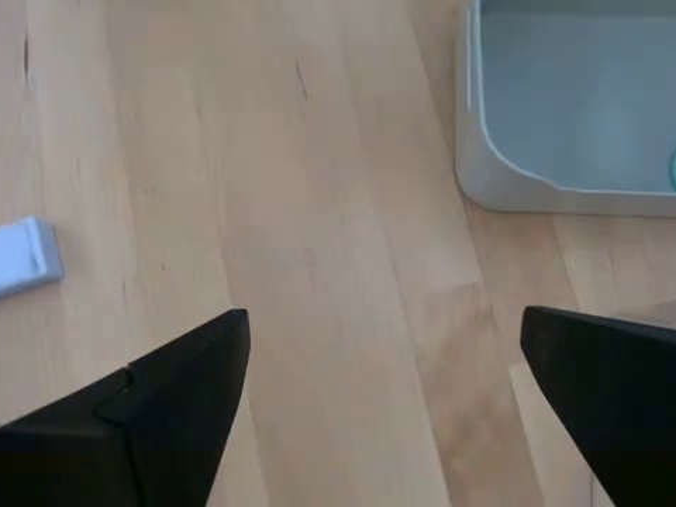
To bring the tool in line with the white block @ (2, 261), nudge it left.
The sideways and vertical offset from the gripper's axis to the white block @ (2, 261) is 19.9 centimeters to the left and 3.5 centimeters down.
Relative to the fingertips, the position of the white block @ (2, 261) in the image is higher.
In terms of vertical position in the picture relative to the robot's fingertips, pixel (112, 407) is further down.
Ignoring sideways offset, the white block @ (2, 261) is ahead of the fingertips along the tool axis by 13.3 centimeters.
